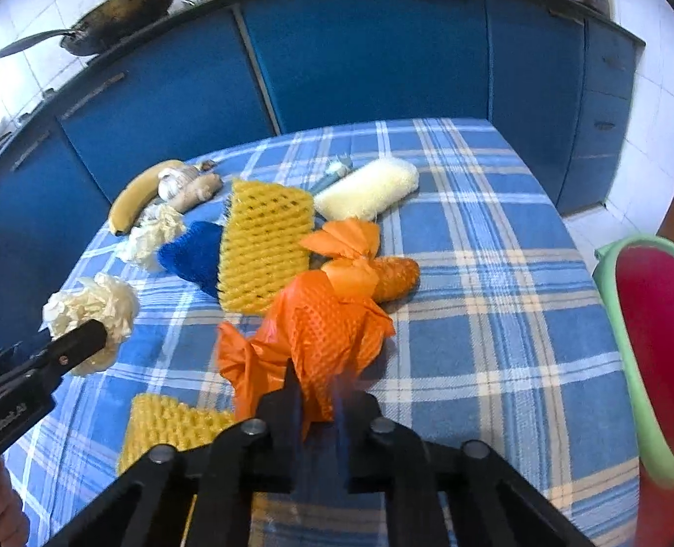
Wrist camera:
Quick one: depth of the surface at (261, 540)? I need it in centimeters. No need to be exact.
Around 10 centimeters.
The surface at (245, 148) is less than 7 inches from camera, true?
No.
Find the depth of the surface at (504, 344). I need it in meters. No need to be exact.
Around 0.15 meters.
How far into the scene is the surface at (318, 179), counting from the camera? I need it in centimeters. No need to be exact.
Around 28 centimeters.
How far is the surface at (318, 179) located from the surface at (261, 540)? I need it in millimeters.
Around 283 millimeters.
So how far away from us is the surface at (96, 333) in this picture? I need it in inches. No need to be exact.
Around 5 inches.
